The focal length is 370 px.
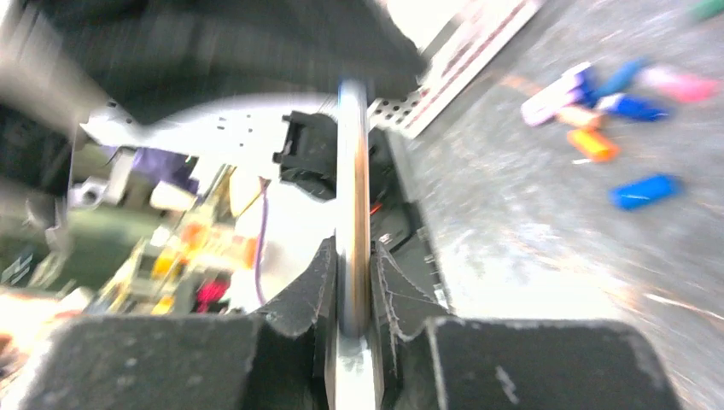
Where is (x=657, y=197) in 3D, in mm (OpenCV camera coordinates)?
(183, -5, 225)

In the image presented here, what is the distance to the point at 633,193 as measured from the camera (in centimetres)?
23.4

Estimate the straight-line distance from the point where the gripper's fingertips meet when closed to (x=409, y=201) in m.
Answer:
0.27

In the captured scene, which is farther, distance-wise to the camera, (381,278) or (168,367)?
(381,278)

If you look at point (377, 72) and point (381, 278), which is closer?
point (381, 278)

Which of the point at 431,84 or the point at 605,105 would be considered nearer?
the point at 605,105

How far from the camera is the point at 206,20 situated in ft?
0.41

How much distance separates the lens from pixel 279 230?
0.68 meters

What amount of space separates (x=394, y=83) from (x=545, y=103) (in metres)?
0.22

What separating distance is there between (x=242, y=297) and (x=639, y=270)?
68.0 cm

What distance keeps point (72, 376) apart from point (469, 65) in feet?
1.39

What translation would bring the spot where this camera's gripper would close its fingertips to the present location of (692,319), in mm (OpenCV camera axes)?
(183, 45, 50)

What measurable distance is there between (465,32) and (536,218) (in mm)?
207

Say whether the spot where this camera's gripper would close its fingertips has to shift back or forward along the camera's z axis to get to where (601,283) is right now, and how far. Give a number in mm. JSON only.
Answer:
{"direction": "forward", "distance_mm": 89}

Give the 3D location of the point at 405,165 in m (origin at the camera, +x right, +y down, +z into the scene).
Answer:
(0.054, -0.048, 0.436)

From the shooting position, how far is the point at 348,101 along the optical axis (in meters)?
0.14

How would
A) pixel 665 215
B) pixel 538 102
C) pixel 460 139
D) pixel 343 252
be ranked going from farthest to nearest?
pixel 460 139 > pixel 538 102 > pixel 665 215 > pixel 343 252

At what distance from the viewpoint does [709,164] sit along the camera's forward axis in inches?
8.28

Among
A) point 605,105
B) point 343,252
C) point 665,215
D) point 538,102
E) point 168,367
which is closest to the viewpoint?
point 168,367

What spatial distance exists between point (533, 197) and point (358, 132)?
0.697ft

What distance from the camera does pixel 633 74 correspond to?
0.26 meters

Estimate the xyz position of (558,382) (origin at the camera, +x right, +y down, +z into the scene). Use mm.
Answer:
(17, 15, 30)

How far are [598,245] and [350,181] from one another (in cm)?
20.3

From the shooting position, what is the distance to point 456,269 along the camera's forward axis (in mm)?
337

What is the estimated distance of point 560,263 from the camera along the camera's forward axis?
26.3 centimetres

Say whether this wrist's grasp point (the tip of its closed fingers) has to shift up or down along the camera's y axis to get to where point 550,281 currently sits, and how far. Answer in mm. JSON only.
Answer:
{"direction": "down", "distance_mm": 38}

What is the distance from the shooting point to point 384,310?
82 millimetres
